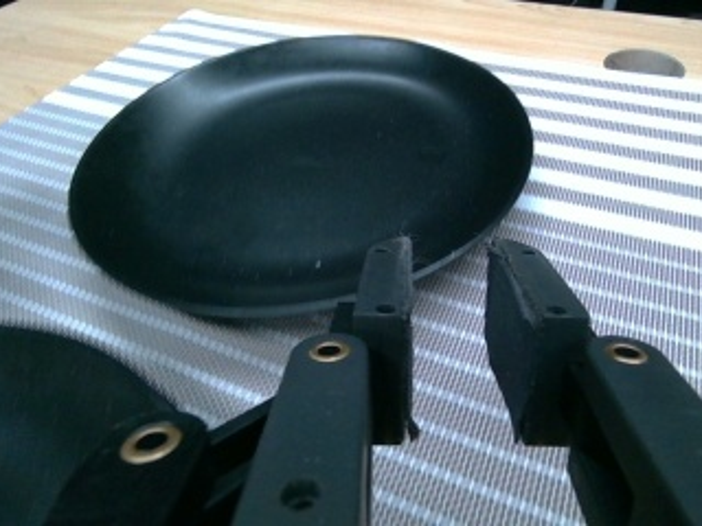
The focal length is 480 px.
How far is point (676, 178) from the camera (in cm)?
23.5
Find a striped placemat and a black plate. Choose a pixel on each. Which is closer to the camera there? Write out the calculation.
Striped placemat: pixel (659, 211), depth ~ 22.1 cm
Black plate: pixel (316, 147), depth ~ 25.2 cm
Compare the depths: 22.1 < 25.2
Answer: striped placemat
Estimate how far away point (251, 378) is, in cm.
17.5
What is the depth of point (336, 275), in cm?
18.9
